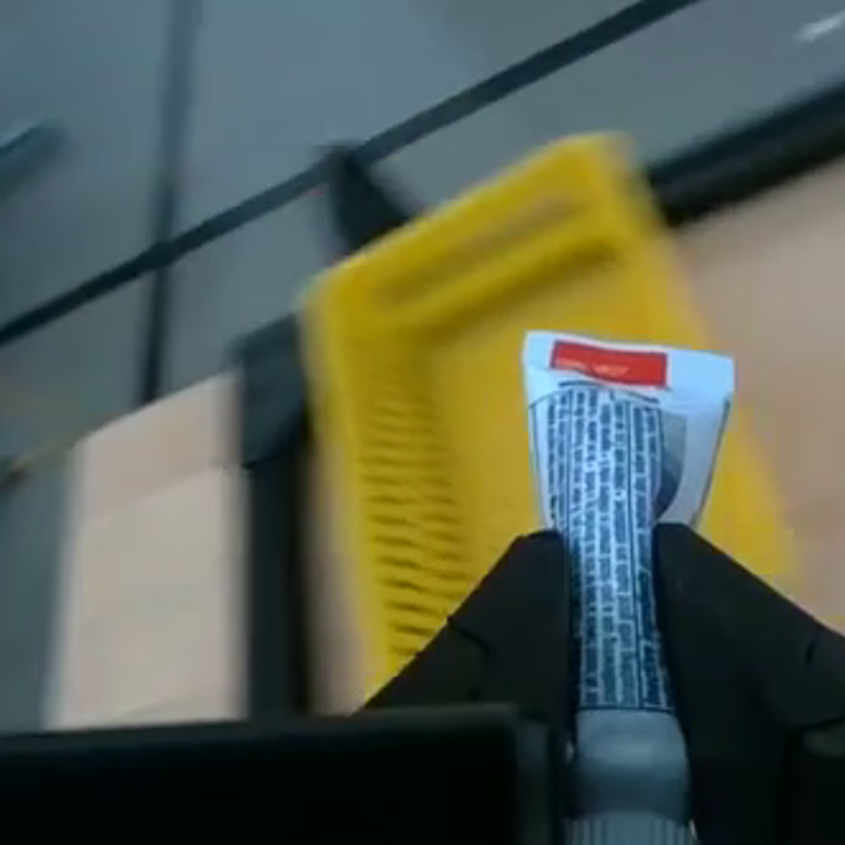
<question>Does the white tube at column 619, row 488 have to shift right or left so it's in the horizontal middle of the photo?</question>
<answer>Left</answer>
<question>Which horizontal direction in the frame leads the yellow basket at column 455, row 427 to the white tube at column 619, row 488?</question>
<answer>Right</answer>
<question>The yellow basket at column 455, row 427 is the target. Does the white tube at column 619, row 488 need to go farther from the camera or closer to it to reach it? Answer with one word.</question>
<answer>Farther</answer>
